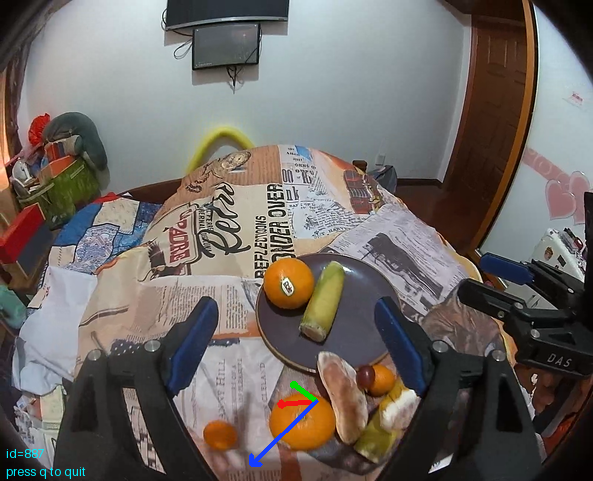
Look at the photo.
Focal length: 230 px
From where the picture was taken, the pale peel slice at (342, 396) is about 17.9 centimeters away.
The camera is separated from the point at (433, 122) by 165.1 centimeters.
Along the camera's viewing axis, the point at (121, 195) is 77.0 centimeters out.
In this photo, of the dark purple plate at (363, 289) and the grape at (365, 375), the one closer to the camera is the grape.
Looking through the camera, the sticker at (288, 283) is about 26.9 centimeters away.
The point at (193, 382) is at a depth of 19.4 centimeters.
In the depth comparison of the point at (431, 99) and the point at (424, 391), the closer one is the point at (424, 391).
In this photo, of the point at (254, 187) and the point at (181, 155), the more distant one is the point at (181, 155).
